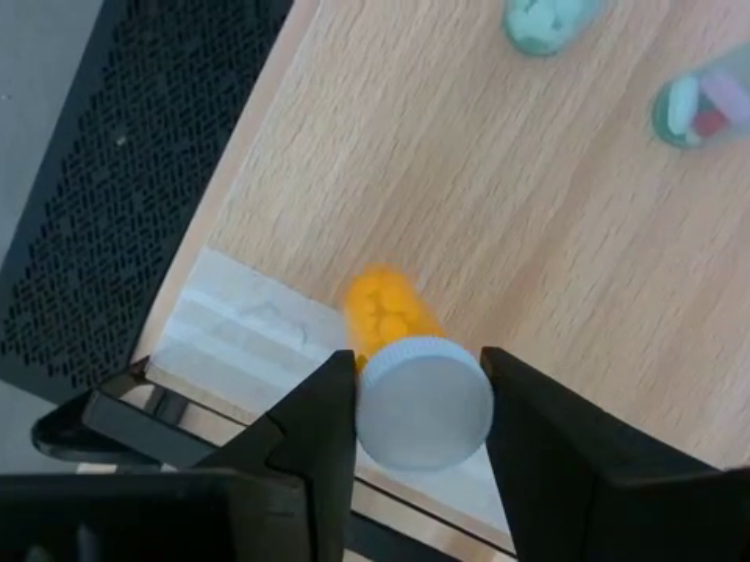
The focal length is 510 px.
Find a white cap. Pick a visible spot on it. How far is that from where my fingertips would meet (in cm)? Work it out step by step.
Where the fingertips would meet: pixel (416, 374), depth ≈ 11.0 cm
White cap: pixel (424, 395), depth ≈ 9.1 cm
Forward = object depth - fingertip depth = 9.1 - 11.0 = -1.9 cm
Right of the fingertips ≈ 0.0 cm
Down from the fingertips ≈ 0.1 cm
Straight-line distance = √(forward² + right² + down²) = √((-1.9)² + 0.0² + 0.1²) = 1.9 cm
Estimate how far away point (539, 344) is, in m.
0.16
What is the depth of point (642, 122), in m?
0.16
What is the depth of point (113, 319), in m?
0.59
